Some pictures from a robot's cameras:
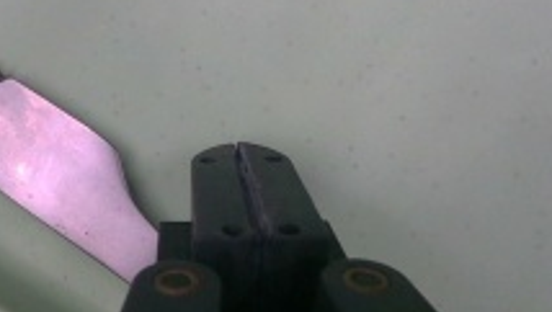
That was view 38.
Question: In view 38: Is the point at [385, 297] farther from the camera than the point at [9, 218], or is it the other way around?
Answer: point at [9, 218]

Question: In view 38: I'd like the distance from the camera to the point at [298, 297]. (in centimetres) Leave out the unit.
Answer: 7.5

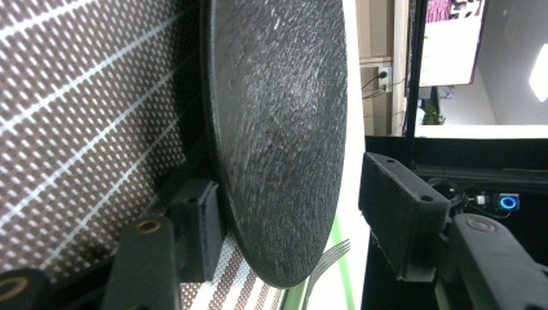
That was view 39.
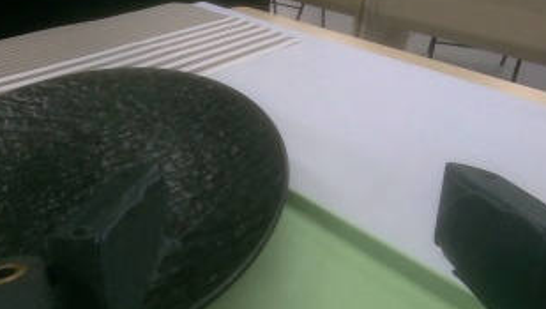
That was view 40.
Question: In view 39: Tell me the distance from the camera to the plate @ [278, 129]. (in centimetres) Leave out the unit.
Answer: 14.4

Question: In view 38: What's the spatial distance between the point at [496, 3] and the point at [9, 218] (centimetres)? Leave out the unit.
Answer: 10.9

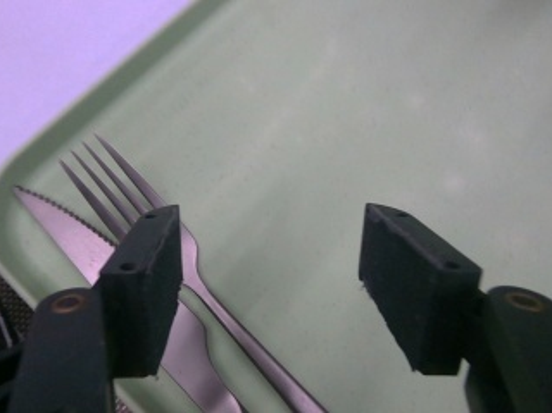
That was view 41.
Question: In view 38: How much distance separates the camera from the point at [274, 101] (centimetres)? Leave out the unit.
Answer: 11.6

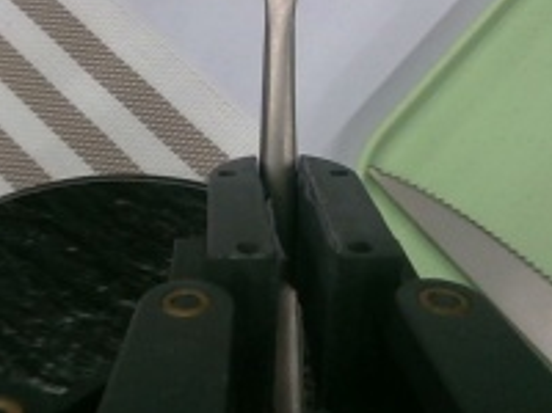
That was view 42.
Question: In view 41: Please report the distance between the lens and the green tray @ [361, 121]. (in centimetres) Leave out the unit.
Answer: 18.2

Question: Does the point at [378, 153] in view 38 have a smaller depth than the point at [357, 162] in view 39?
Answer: yes

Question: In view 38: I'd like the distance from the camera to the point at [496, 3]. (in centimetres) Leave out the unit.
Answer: 11.7

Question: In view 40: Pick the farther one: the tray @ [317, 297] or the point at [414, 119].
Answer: point at [414, 119]

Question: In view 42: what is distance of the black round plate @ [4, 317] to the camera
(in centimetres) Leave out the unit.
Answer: 18.1

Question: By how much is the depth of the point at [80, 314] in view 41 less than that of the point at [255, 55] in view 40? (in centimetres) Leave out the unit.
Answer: 41.7

